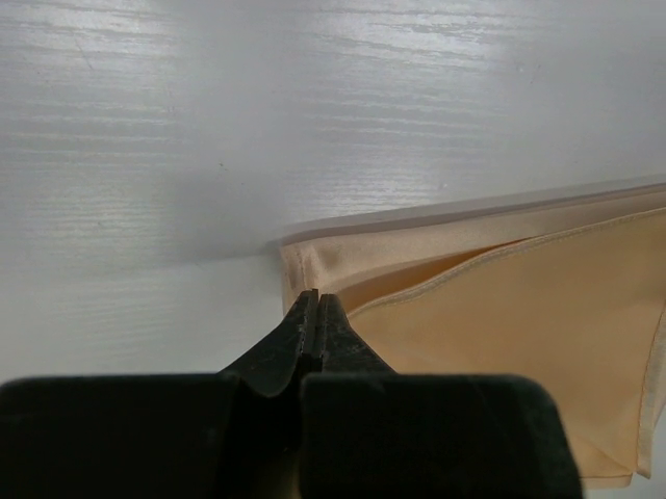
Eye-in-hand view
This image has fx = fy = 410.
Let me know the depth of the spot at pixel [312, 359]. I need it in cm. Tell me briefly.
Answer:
I'd say 8.6 centimeters.
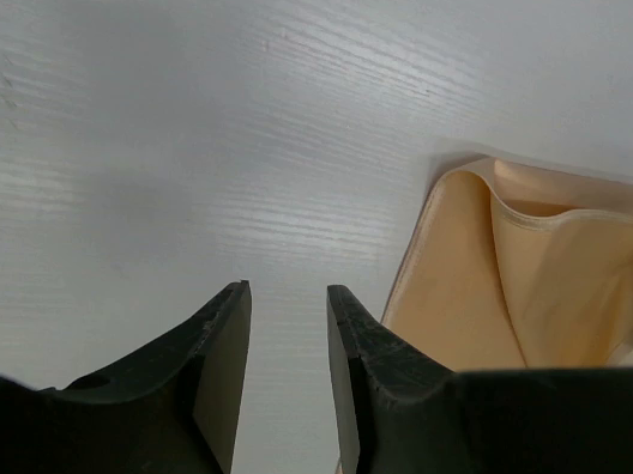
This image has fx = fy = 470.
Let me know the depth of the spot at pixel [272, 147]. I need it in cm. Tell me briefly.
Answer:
I'd say 21.4 centimeters.
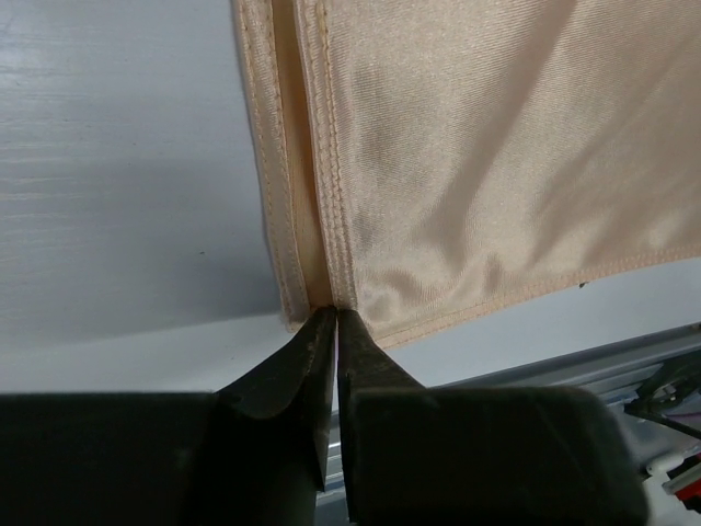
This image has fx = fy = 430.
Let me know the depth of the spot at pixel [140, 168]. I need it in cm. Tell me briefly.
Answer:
I'd say 9.8 centimeters.
